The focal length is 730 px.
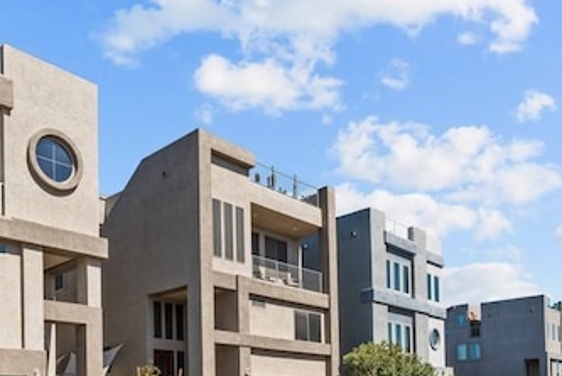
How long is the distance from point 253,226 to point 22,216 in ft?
47.5

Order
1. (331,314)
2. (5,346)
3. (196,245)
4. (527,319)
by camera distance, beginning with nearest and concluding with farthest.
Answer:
(5,346), (196,245), (331,314), (527,319)

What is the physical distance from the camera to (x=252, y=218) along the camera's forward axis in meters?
33.6

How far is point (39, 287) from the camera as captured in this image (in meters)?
21.6

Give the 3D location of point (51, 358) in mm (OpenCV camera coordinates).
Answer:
(-9065, 6732, 27519)

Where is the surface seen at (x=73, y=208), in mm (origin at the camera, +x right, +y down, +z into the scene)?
(-6853, 651, 23460)

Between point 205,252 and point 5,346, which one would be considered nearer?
point 5,346

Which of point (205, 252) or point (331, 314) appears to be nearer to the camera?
point (205, 252)

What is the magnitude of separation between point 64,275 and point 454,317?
48563mm

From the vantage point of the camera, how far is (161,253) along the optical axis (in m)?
30.0

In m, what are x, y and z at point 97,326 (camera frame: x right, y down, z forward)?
(-6.02, 4.53, 23.07)

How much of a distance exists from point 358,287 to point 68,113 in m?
19.7

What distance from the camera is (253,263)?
33571 mm

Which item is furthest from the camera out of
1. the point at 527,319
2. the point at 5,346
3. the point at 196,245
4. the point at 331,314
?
the point at 527,319

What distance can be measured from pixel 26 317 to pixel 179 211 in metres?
9.66

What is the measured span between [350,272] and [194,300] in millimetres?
13165

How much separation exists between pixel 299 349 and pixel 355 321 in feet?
21.5

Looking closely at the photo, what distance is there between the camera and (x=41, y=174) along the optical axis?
22492mm

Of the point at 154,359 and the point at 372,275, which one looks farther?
the point at 372,275

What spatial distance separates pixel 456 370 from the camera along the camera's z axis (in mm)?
69529

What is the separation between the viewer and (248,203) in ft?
103

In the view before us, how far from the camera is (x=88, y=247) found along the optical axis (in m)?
23.3

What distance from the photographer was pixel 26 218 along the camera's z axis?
21896 mm
